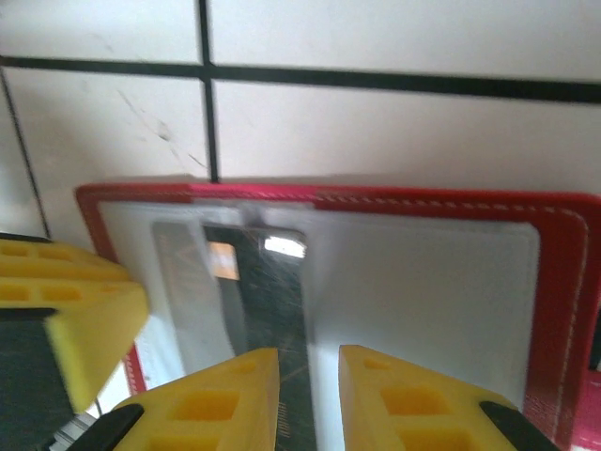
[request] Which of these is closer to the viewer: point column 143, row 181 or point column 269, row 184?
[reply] Looks like point column 269, row 184.
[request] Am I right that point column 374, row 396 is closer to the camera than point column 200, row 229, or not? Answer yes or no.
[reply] yes
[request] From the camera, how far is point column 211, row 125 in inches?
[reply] Its depth is about 4.1 inches.
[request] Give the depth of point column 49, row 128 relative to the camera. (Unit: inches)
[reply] 5.4 inches.
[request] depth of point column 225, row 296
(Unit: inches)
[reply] 4.7 inches from the camera.
